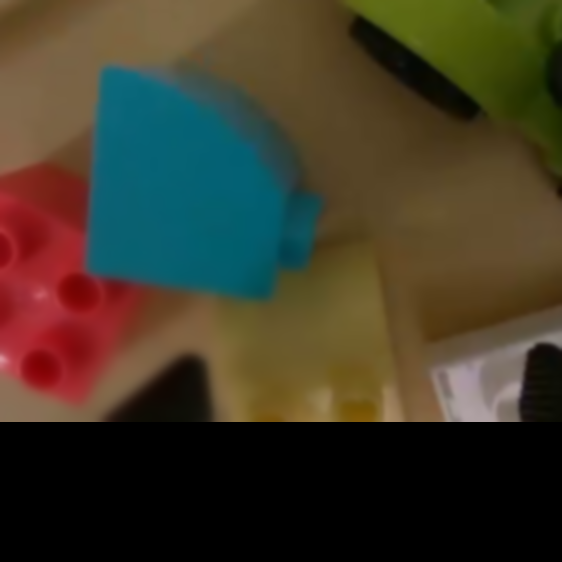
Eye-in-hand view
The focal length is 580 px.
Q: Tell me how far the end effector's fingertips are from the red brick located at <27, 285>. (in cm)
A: 6.4
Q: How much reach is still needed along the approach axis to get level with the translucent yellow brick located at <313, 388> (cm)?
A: 0.9
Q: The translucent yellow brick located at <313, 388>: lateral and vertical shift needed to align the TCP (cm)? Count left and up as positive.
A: 1.0, -1.1
